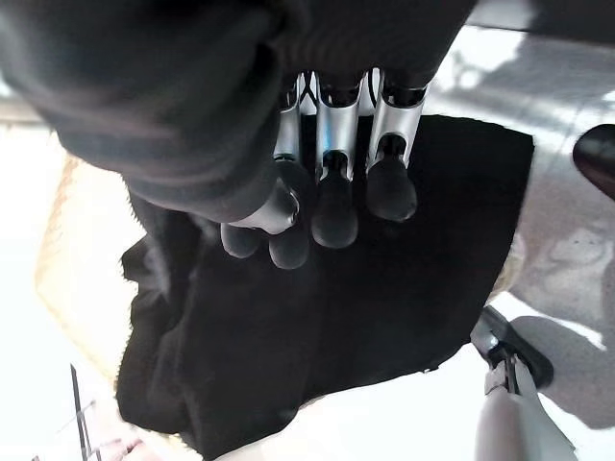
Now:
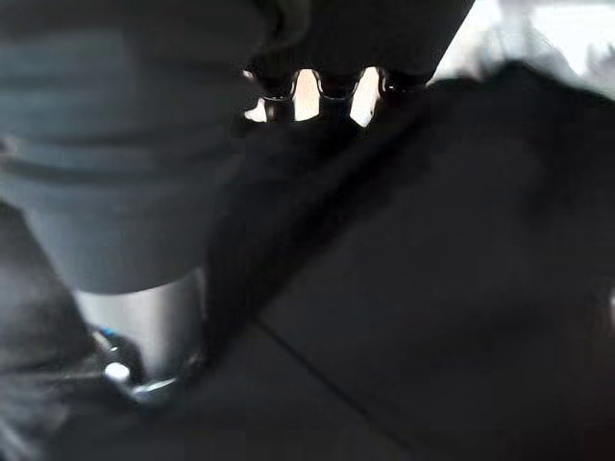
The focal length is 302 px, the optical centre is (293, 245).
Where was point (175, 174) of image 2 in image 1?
on the gripper
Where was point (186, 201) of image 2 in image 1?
on the gripper
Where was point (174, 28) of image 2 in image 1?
on the gripper
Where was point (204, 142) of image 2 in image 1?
on the gripper
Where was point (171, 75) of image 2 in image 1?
on the gripper
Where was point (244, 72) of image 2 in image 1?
on the gripper
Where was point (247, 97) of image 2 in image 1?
on the gripper
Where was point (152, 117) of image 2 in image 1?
on the gripper
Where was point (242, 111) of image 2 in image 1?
on the gripper
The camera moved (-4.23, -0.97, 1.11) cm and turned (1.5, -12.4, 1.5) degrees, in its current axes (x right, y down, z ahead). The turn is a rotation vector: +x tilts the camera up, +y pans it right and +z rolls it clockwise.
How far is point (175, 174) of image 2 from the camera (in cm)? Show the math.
Match in image 1: it moves with the camera, so can't triangulate
Depth ≈ 6.4 cm
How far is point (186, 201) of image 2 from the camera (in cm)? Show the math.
Match in image 1: it moves with the camera, so can't triangulate
Depth ≈ 6.9 cm
